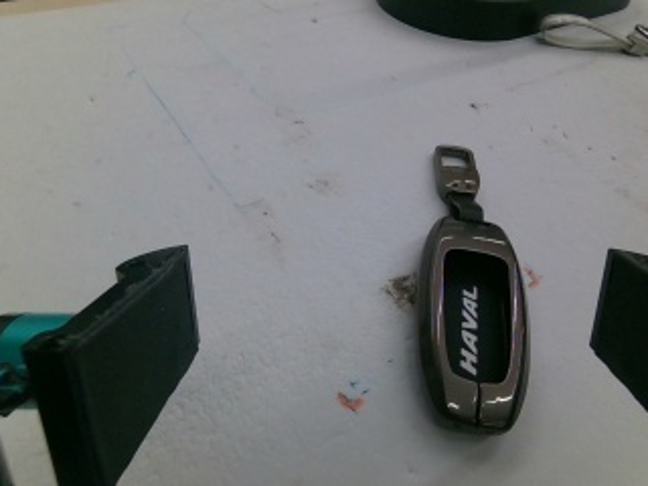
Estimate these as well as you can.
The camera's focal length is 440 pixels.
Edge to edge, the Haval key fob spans 4.0 centimetres.
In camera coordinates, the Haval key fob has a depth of 16.5 centimetres.
